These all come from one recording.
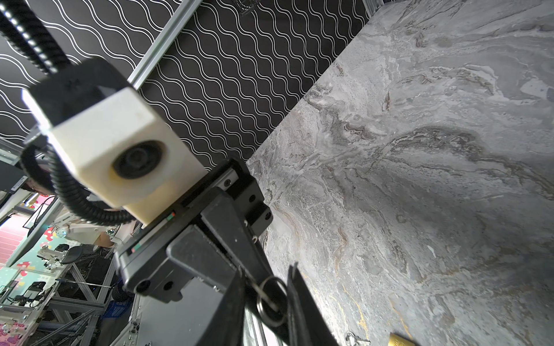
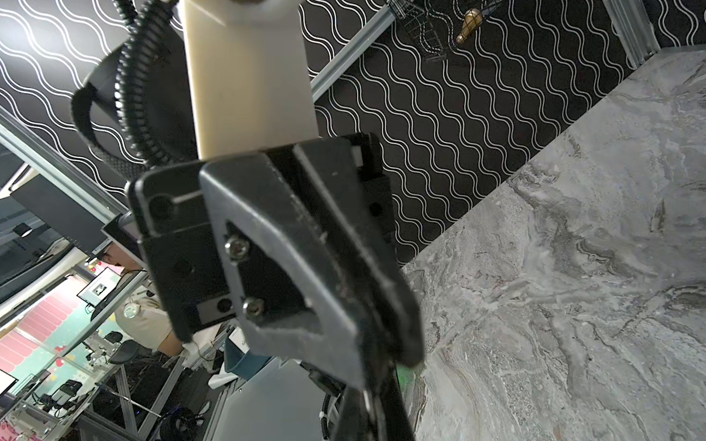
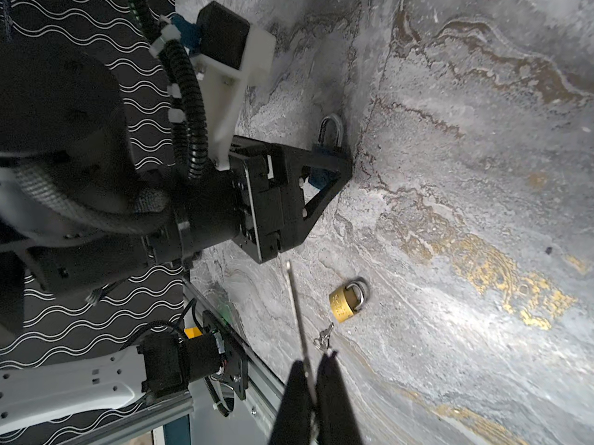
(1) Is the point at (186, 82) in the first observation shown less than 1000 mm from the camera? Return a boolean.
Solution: True
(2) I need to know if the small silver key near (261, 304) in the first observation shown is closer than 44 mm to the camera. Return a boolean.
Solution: False
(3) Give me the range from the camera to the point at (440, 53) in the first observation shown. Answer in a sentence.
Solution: It's roughly 380 mm from the lens.
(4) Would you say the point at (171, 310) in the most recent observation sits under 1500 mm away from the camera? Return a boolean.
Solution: True
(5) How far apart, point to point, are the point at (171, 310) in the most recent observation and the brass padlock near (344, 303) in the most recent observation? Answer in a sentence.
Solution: That's roughly 677 mm.
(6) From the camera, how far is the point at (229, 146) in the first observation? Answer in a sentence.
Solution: The depth is 720 mm.
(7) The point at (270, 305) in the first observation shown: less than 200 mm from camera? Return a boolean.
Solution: True
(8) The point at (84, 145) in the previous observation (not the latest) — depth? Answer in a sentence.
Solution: It's roughly 641 mm from the lens.
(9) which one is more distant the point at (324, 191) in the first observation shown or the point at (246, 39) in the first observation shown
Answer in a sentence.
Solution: The point at (246, 39) in the first observation shown is further.
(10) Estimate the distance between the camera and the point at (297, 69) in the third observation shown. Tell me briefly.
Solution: Looks like 309 mm.
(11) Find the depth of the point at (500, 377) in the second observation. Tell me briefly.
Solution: 393 mm from the camera.
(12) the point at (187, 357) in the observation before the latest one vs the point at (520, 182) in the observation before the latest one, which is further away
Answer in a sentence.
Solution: The point at (187, 357) in the observation before the latest one is the farther one.
